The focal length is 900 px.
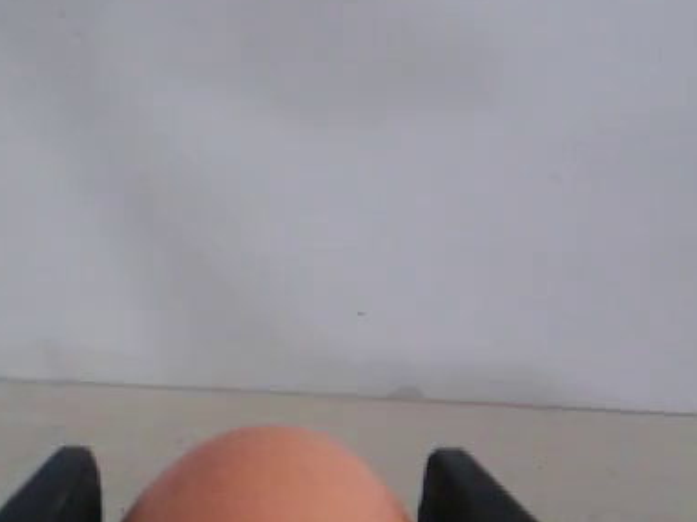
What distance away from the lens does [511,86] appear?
410 mm

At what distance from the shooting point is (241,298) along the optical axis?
1.847 ft

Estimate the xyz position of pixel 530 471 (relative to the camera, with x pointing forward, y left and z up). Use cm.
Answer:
(49.1, -9.6, -11.3)

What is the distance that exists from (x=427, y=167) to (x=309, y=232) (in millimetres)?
88

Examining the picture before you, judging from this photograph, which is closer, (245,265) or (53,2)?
(53,2)

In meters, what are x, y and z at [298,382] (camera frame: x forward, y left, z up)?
(0.593, 0.033, -0.080)

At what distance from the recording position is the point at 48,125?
525 millimetres

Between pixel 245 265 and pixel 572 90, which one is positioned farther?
pixel 245 265

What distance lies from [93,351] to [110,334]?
0.027 metres

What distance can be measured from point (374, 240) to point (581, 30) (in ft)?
0.543

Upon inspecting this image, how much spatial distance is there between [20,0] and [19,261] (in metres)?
0.209

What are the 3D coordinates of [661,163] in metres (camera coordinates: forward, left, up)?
(0.412, -0.136, 0.043)

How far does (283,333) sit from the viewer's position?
570mm

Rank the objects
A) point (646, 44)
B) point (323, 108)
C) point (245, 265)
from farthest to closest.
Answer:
point (245, 265)
point (323, 108)
point (646, 44)

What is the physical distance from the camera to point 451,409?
0.547m

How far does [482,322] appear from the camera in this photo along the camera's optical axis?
51.0cm

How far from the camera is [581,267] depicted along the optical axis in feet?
1.530

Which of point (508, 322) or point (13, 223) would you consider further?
point (13, 223)

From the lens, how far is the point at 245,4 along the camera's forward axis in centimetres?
42.5

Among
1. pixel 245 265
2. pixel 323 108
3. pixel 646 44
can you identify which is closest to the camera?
pixel 646 44

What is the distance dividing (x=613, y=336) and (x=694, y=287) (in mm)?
50

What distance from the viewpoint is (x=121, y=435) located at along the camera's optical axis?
23.89 inches
